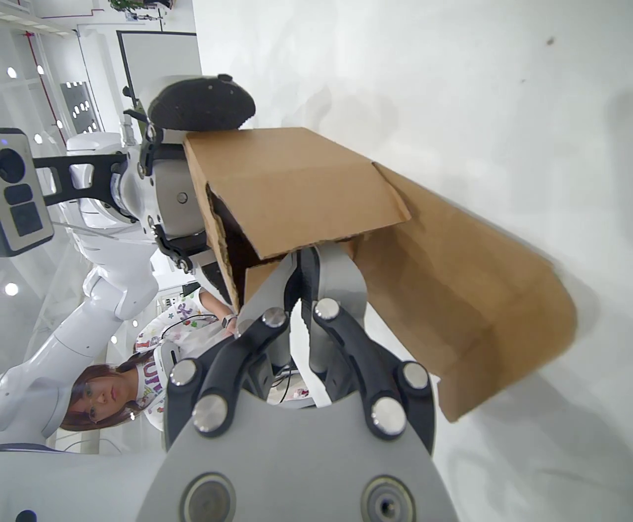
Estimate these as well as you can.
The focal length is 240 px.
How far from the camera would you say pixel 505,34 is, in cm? Looks like 6 cm.
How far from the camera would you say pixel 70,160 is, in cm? Looks like 16 cm.
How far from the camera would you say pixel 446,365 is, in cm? Looks like 11 cm.
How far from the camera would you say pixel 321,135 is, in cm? Looks like 16 cm.
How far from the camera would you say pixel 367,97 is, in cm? Looks like 12 cm.
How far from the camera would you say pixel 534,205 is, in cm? Looks like 7 cm.
